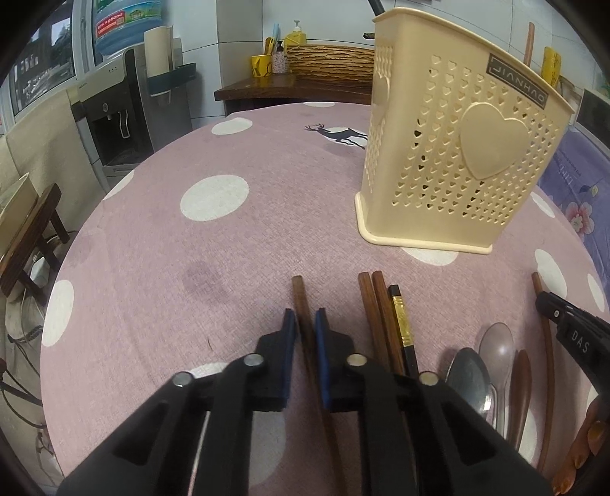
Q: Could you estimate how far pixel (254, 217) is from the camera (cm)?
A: 18.5 centimetres
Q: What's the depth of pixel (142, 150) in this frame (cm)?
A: 58.8 centimetres
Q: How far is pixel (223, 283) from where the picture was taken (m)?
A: 0.145 metres
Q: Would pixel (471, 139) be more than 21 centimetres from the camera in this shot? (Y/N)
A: N
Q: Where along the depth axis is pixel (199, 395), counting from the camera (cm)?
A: 6.1 centimetres
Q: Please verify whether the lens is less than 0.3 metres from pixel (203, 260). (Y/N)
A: Y
